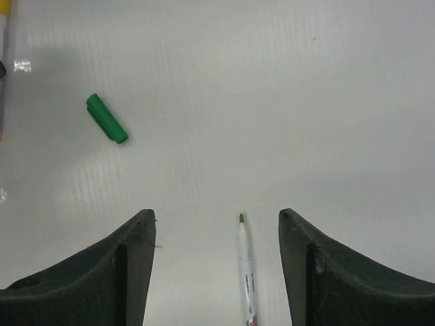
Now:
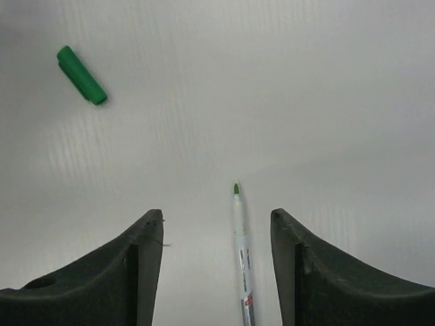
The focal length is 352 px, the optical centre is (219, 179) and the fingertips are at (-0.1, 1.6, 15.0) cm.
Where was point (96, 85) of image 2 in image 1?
[119, 126]
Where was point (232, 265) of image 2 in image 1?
[238, 289]
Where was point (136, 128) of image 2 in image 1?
[152, 163]
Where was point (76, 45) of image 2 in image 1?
[102, 93]
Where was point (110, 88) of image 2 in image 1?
[131, 129]
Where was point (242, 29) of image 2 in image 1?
[247, 76]
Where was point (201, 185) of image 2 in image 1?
[209, 214]
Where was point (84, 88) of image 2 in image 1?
[108, 129]
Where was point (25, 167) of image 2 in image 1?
[52, 199]
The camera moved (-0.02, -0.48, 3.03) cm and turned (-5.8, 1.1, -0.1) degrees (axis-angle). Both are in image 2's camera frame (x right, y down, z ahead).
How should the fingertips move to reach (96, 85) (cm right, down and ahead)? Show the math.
Same point in image 1: (119, 126)
Lens distortion: small
Without the rotation = (119, 126) rotated by (5.8, -1.1, 0.1) degrees = (110, 88)
Disparity in x = 110 - 96 = 14 px
Pixels from centre = 110 - 219 = -109 px
Depth = (focal length × move right - pixels from centre × move ahead) / disparity = (352 × (-0.02) - (-109) × 3.03) / 14 = (-7.04 - (-330.27)) / 14 = 323.23 / 14 = 23.1 cm
Right of the camera = (x - centre x) × depth / focal length = (96 - 219) × 23.1 / 352 = -8.1 cm
Down from the camera = (y - centre y) × depth / focal length = (85 - 179) × 23.1 / 352 = -6.2 cm
From the fingertips = (right, down, depth) - fingertips = (-8.1, -6.2, 23.1) - (-0.1, 1.6, 15.0) = (-8.0, -7.8, 8.1) cm
Would the fingertips close on that exact spot? no
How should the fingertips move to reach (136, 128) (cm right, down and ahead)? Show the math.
Same point in image 1: (152, 163)
Lens distortion: small
Without the rotation = (152, 163) rotated by (5.8, -1.1, 0.1) degrees = (144, 127)
Disparity in x = 144 - 136 = 8 px, too small to triangulate
Depth by eye ≈ 24.6 cm
Right of the camera = (x - centre x) × depth / focal length = (136 - 219) × 24.6 / 352 = -5.8 cm
Down from the camera = (y - centre y) × depth / focal length = (128 - 179) × 24.6 / 352 = -3.6 cm
From the fingertips = (right, down, depth) - fingertips = (-5.8, -3.6, 24.6) - (-0.1, 1.6, 15.0) = (-5.7, -5.2, 9.6) cm
Would the fingertips close on that exact spot? no
